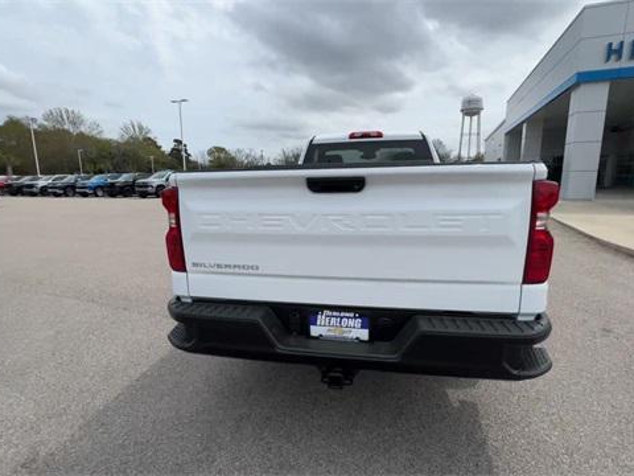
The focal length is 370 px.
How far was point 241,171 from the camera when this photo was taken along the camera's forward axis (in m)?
2.16

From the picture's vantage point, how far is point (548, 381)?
9.34 ft

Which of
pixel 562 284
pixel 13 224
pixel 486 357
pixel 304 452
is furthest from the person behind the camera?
pixel 13 224

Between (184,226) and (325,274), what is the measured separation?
937 millimetres

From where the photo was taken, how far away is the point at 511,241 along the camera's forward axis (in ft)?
6.00

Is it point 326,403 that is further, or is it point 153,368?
point 153,368

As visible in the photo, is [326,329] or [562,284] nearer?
[326,329]

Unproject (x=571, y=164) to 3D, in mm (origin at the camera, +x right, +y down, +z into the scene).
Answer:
(10493, -3022, 14985)

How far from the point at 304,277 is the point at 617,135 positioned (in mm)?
34283

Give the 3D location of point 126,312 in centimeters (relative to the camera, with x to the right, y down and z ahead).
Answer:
(-231, 90, 444)

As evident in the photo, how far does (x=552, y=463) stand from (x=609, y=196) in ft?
67.7

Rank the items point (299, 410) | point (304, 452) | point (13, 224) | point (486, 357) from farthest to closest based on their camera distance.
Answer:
point (13, 224) > point (299, 410) > point (304, 452) > point (486, 357)

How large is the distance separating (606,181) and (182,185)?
3467 centimetres

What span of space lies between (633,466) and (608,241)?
6994 millimetres

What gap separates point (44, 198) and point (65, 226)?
20980 mm

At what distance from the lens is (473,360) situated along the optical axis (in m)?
1.89

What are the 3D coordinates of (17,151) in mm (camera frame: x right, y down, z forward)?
(-50171, -14484, 61816)

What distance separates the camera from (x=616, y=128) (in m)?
26.0

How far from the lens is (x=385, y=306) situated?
2.06 metres

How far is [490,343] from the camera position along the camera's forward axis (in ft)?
5.98

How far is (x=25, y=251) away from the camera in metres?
8.19

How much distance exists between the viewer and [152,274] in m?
6.11
